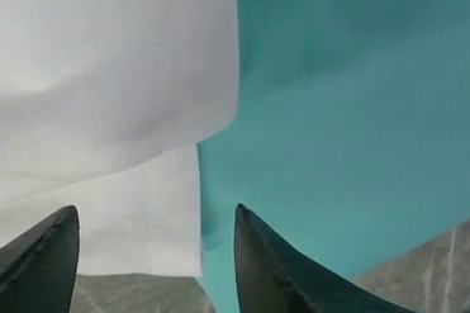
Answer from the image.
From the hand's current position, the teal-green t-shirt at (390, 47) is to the right.
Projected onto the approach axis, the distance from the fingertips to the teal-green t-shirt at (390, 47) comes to 74 millimetres.
